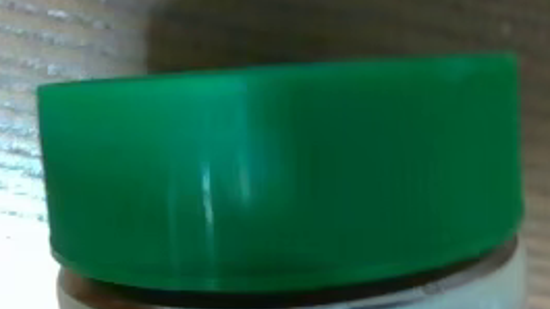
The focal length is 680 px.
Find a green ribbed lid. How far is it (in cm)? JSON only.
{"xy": [279, 179], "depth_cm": 6.6}
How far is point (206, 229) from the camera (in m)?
0.067
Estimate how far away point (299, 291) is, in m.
0.069
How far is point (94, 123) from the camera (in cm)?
7.1
